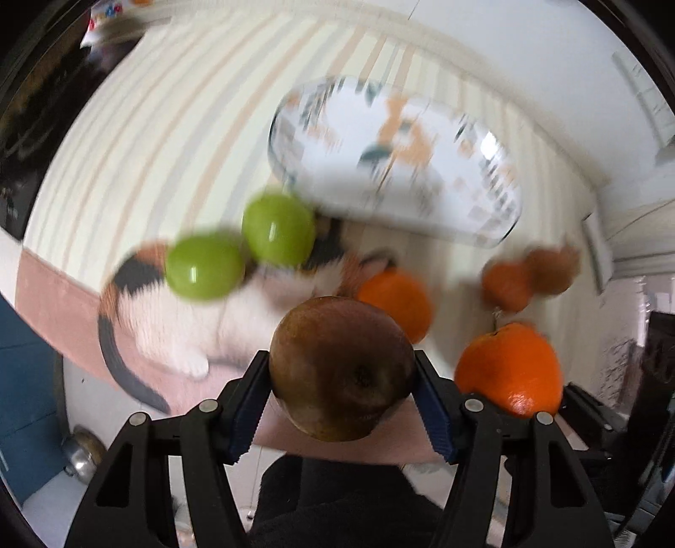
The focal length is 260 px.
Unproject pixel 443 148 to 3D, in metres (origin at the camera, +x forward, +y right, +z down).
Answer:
(0.236, 0.113, -0.149)

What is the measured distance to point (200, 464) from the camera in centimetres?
4.7

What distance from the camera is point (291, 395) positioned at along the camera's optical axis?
91 millimetres

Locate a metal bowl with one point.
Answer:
(80, 458)

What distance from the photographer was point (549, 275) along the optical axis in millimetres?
216

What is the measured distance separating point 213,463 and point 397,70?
1.303 feet

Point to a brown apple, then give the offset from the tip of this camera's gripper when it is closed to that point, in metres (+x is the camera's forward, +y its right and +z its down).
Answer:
(338,363), offset (-0.041, 0.000, -0.007)

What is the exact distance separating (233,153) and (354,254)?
14.8 centimetres

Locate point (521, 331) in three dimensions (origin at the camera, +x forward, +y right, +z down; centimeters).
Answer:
(12.0, 10.4, 2.6)

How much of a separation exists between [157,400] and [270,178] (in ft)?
0.746

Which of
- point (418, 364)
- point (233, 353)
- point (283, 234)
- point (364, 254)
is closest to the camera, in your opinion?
point (418, 364)

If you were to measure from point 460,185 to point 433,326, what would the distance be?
0.150m

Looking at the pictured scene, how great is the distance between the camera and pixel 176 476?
81.3cm

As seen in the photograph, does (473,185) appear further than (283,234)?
Yes

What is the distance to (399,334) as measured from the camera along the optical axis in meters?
0.105

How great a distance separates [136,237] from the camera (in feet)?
0.594

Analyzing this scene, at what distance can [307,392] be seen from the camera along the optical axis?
0.088m

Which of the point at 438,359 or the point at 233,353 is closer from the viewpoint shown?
the point at 233,353

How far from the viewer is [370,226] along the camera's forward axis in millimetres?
223
